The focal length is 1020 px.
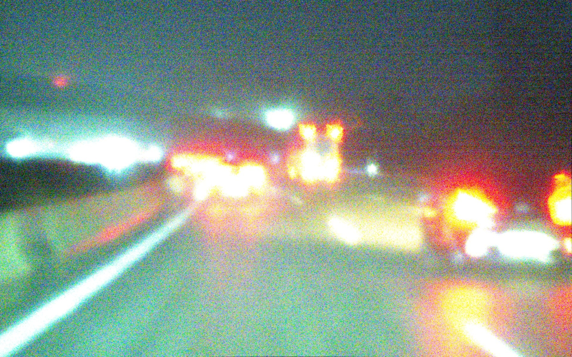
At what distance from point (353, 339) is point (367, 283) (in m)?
3.92

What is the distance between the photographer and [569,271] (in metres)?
12.1

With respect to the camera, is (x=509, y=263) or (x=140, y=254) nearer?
(x=509, y=263)

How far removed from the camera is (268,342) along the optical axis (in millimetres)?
8498

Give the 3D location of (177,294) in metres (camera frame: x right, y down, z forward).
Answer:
(-1.20, 1.34, 11.54)

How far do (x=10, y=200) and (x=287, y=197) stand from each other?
67.2 feet

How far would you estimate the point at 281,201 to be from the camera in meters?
35.7

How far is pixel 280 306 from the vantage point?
34.7 ft

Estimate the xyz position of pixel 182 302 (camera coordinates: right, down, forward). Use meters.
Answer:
(-1.10, 1.37, 11.01)

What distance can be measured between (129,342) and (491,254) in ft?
17.1

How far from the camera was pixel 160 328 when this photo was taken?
9.30 m

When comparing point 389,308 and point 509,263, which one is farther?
point 509,263

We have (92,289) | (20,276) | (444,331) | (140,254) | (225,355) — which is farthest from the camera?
(140,254)

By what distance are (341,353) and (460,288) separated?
4.47m

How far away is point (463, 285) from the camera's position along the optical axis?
12364 millimetres

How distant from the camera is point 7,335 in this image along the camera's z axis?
8800mm

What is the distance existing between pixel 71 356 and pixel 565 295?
6389mm

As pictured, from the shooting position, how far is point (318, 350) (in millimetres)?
8114

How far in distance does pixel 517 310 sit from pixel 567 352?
2042mm

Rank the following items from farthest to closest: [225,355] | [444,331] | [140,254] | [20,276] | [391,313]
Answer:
[140,254]
[20,276]
[391,313]
[444,331]
[225,355]

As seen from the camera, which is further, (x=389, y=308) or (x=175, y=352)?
(x=389, y=308)

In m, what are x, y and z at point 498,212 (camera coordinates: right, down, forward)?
(2.59, 0.45, 12.29)

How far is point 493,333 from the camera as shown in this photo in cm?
896
